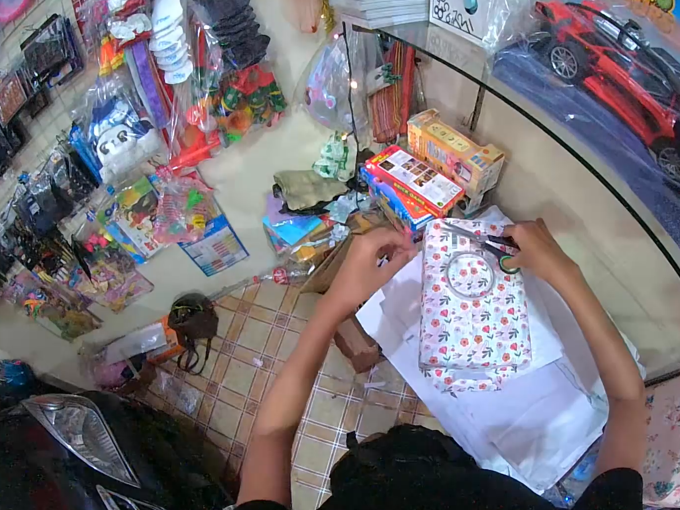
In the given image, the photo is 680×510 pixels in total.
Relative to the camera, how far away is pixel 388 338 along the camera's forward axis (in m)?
0.55

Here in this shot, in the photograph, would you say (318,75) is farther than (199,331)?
No

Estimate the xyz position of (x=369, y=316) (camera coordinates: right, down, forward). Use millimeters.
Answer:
(57, 122, 591)

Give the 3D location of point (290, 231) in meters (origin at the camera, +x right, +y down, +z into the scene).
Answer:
(-0.189, -0.089, 1.139)

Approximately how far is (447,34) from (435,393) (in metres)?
0.55

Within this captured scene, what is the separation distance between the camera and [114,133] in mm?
618

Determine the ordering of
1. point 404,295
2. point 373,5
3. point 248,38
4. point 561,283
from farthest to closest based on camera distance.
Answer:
point 248,38 → point 404,295 → point 561,283 → point 373,5

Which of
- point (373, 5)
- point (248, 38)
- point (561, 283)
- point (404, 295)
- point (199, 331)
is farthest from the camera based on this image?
point (199, 331)

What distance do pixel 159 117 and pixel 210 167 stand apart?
407 millimetres

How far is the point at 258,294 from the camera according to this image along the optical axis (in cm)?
170.6

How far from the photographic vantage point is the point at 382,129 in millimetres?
693

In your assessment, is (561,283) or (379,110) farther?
(379,110)

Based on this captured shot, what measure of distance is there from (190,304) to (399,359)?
1400mm

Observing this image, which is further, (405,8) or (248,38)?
(248,38)

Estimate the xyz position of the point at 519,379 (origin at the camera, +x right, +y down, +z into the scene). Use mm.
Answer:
(303, 218, 426)

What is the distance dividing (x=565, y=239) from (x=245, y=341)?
61.15 inches

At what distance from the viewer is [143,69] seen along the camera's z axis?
0.58 m

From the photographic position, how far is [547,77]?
0.542 feet

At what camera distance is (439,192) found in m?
0.53

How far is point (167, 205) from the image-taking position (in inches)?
39.42

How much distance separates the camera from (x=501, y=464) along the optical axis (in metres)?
0.38

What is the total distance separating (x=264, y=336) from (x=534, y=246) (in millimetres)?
1489

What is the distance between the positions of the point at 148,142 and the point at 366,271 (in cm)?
74.1
